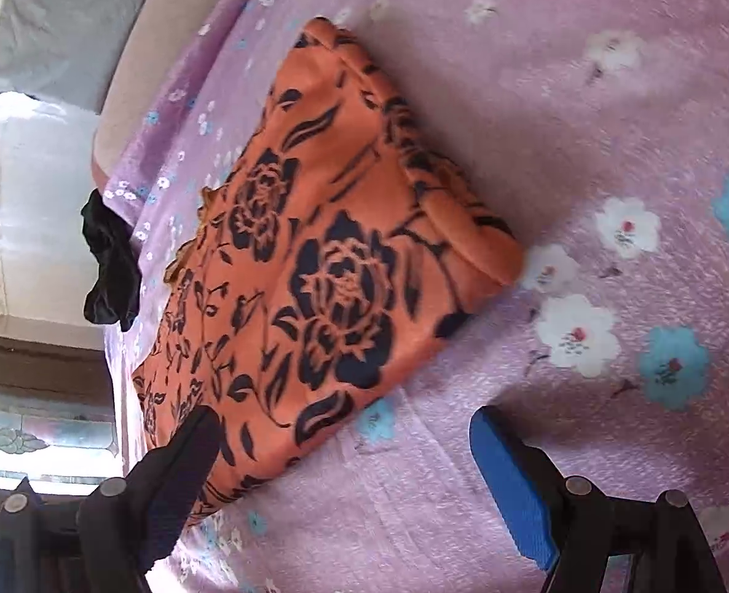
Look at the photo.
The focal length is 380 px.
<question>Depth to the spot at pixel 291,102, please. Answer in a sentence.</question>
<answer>From the viewpoint of this photo, the spot at pixel 291,102 is 22.7 cm away.</answer>
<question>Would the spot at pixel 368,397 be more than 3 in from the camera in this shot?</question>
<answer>Yep</answer>
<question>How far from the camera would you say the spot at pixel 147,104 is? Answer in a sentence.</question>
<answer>From the viewpoint of this photo, the spot at pixel 147,104 is 49.1 cm away.</answer>
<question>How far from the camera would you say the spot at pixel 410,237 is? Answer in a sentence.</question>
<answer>The camera sees the spot at pixel 410,237 at a depth of 12.4 cm.</answer>
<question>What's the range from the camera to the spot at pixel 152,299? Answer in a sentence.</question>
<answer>The distance from the camera to the spot at pixel 152,299 is 59.3 cm.</answer>
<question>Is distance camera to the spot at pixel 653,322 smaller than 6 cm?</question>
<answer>Nope</answer>
